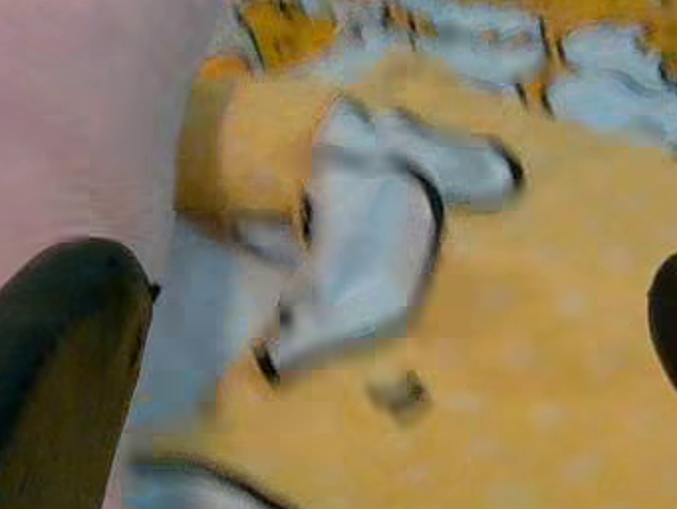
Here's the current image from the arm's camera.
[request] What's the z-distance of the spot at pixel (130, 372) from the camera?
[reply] 9.9 cm
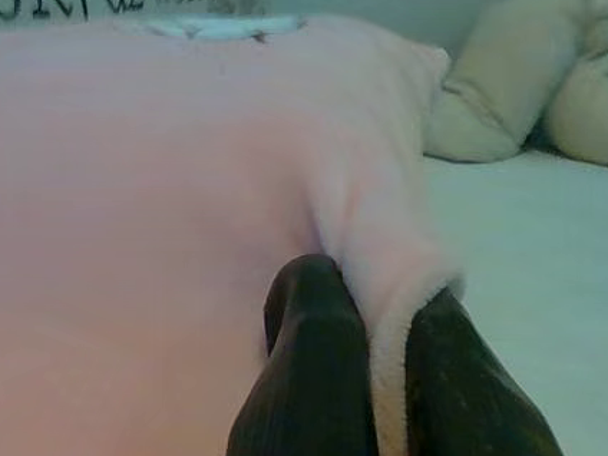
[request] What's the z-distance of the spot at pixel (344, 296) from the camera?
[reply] 7.9 cm
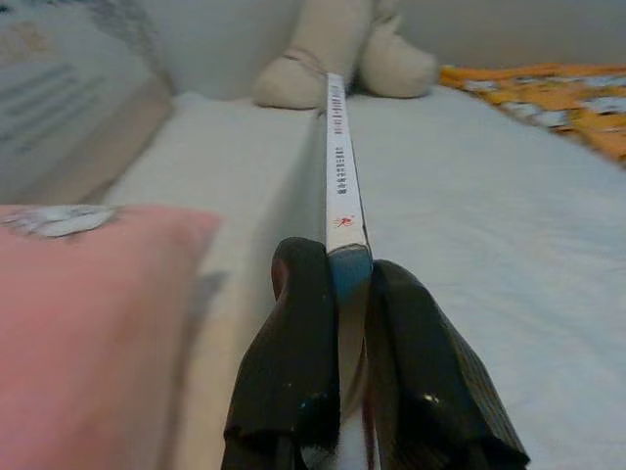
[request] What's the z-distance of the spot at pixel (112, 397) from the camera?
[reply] 17.9 cm
